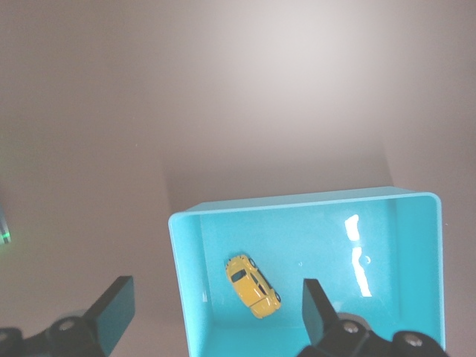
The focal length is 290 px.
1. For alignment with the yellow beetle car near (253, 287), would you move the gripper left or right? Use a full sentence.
To center on the yellow beetle car near (253, 287), the arm must translate right.
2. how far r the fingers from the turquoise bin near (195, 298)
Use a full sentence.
Measured at the fingertips, my distance to the turquoise bin near (195, 298) is 11.1 inches.
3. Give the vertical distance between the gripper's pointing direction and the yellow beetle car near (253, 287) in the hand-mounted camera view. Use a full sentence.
Aligning the fingers with the yellow beetle car near (253, 287), as seen in the wrist camera, takes a vertical move of 5.3 inches down.
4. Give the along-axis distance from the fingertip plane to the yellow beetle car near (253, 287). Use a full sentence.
In the pointing direction, the distance still to close between the jaws and the yellow beetle car near (253, 287) is 10.1 inches.
